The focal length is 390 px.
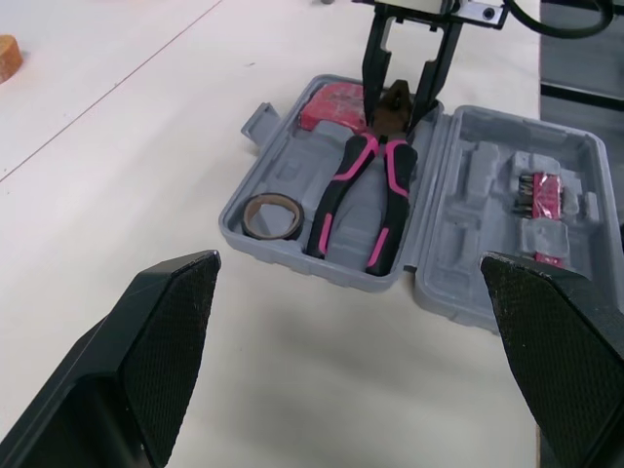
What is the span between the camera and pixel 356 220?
0.263 meters

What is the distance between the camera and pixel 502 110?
0.358 metres

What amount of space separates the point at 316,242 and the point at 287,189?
0.184ft

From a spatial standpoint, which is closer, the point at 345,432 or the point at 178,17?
the point at 345,432

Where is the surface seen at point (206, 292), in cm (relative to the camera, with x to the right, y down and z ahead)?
(-2.5, 1.5, 9.2)

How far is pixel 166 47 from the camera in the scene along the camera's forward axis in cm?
41.8

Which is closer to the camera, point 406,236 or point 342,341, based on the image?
point 342,341

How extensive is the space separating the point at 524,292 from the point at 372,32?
0.230 metres

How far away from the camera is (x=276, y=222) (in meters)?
0.257

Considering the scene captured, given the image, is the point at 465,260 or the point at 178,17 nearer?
the point at 465,260

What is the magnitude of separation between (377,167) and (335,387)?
0.528 ft

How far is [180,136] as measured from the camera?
0.325 m

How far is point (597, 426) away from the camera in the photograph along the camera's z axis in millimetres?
61

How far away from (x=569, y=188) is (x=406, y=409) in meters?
0.205

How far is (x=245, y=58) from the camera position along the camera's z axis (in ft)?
1.330

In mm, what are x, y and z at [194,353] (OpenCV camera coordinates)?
(-25, 26, 83)

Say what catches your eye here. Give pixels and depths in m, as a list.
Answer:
- tape roll [272, 215]: 0.260 m
- pink-handled pliers [397, 208]: 0.250 m
- red tape measure [331, 101]: 0.328 m

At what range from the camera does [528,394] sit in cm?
7.9
